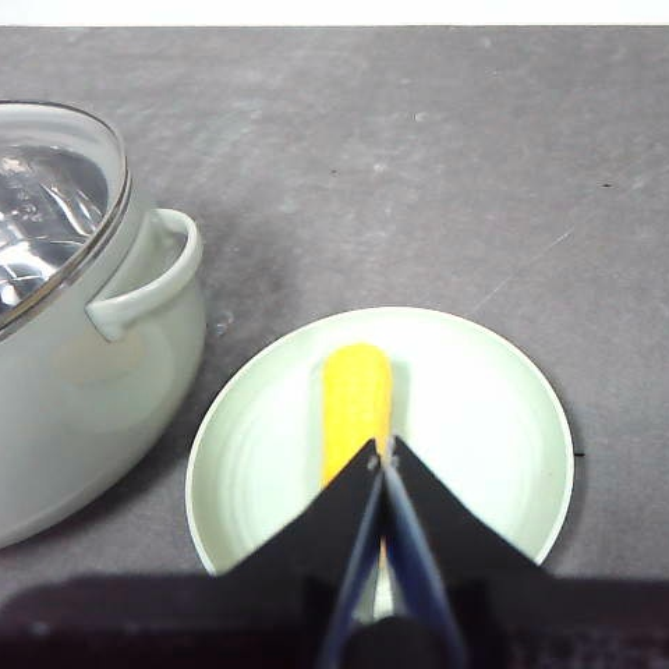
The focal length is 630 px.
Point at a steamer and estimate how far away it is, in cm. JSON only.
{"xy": [66, 363], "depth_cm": 28.2}
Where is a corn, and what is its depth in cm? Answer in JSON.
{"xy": [354, 404], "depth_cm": 33.1}
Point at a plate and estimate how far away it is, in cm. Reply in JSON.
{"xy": [499, 418], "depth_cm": 35.4}
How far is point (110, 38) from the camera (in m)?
0.806
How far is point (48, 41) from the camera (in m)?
0.826
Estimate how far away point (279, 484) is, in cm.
34.5
